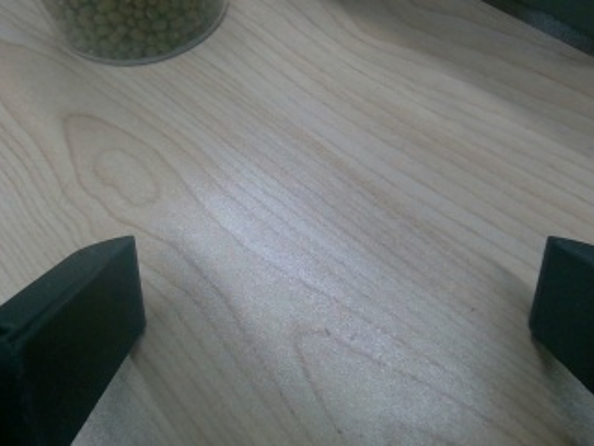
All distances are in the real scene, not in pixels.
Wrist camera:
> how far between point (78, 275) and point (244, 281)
Straight line: 3.4 cm.
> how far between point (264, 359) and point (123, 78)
Straight line: 8.7 cm.
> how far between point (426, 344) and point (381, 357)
Straight line: 0.9 cm.
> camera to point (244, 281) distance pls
Looks like 8.6 cm.
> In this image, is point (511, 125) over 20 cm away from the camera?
No
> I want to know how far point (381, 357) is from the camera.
That's 7.9 cm.
